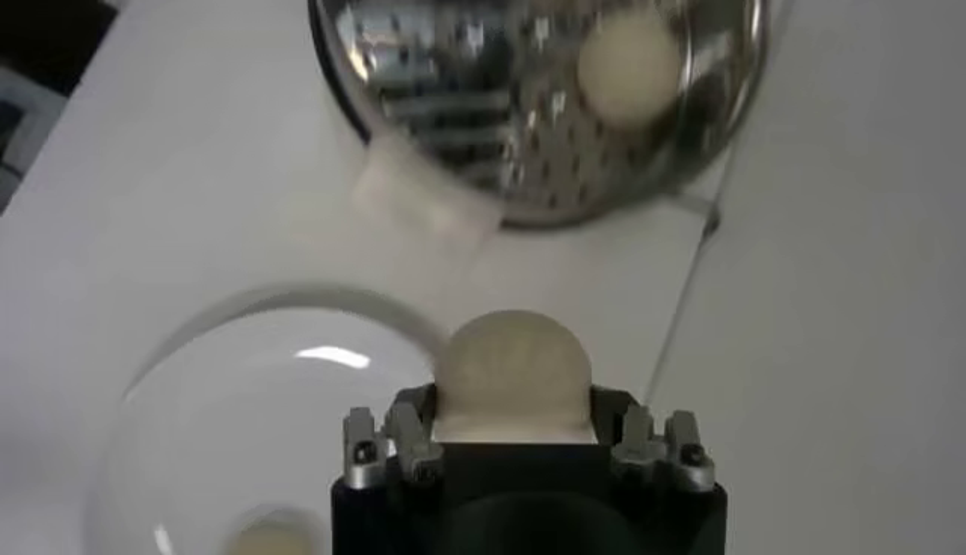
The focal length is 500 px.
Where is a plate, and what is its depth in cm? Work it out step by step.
Location: (222, 456)
Edges: (258, 314), (258, 516)
Span in the image = 516 − 314 = 202 px
Real span ≈ 18.1 cm
Depth = focal length × real span / span in the image = 500 × 18.1 / 202 = 44.8 cm
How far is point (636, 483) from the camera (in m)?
0.147
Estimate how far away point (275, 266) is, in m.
0.444
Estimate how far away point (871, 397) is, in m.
0.644
